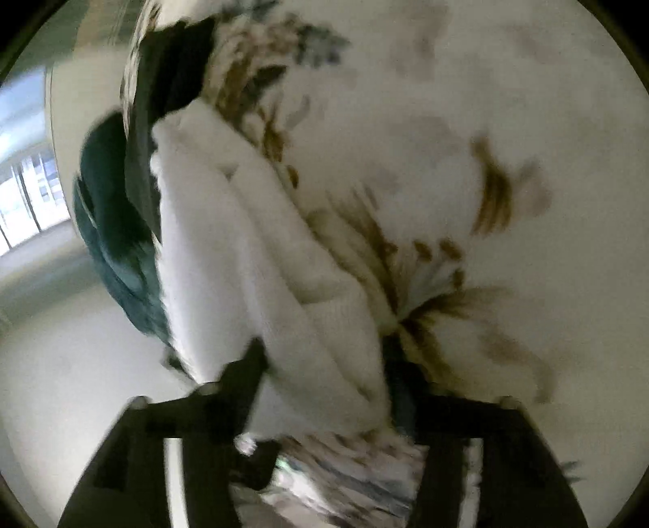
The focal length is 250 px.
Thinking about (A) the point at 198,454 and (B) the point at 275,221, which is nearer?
(A) the point at 198,454

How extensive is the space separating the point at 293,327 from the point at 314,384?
2.8cm

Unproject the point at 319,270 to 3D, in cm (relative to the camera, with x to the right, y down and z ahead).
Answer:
(-0.3, 0.0, 10.8)

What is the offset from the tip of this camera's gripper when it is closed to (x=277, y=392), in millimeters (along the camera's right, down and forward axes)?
(-24, 22, -22)

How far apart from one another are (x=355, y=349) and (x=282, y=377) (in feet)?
0.119

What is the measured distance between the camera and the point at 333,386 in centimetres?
10.2

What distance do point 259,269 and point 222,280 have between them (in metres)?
0.024

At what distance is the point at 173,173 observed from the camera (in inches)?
4.34

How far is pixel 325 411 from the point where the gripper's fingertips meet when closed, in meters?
0.040

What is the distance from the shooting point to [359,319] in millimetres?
105

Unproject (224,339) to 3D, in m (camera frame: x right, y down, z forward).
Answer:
(-0.054, 0.037, 0.120)

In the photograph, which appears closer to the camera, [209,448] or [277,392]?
[209,448]

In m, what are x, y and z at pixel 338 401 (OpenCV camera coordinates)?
(0.006, 0.060, 0.102)

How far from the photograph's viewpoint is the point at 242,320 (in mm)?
115

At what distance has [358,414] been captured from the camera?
0.335 feet

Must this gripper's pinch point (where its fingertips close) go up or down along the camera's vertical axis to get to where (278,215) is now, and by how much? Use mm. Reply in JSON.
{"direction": "up", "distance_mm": 62}

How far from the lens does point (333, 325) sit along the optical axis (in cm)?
10.5

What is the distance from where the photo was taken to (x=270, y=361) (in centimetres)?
10.4

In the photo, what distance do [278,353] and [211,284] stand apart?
4.9 centimetres

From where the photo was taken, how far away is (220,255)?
111 mm

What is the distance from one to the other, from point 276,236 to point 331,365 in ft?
0.207

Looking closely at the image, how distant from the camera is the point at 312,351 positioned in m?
0.103

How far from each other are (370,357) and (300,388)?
0.115ft
